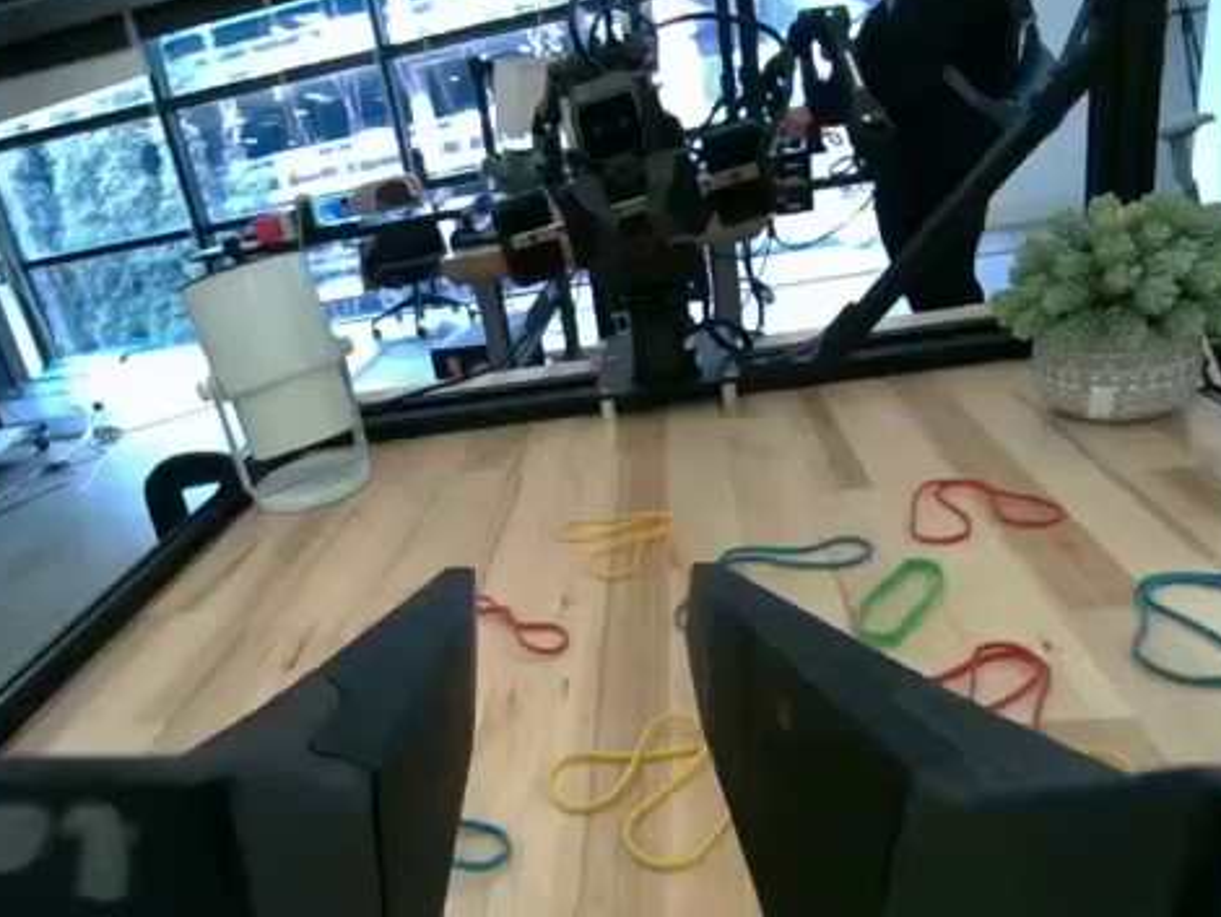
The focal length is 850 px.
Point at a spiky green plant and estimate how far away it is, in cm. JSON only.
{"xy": [1139, 271], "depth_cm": 50.2}
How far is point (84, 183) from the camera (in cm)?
434.3
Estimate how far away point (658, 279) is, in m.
0.715
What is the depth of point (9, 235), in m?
4.444
